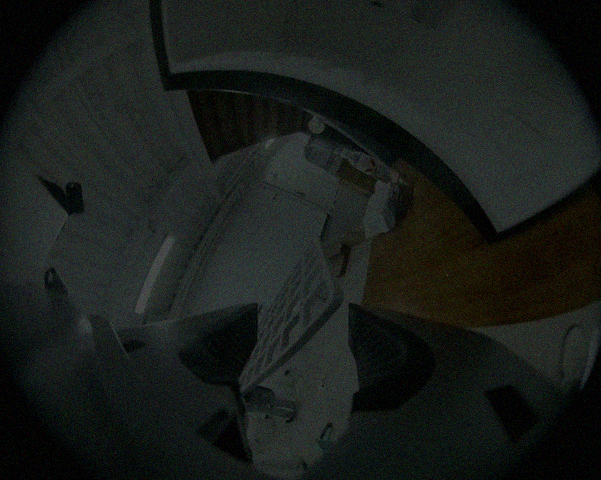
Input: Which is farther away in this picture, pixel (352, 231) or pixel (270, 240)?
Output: Pixel (270, 240).
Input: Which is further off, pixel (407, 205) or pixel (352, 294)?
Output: Pixel (352, 294).
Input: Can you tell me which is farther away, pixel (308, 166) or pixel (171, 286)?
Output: Pixel (308, 166).
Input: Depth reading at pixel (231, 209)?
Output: 10.3 ft.
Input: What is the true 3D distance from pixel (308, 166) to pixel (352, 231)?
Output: 10.0 ft.
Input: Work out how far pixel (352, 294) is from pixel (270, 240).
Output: 7.0 ft.
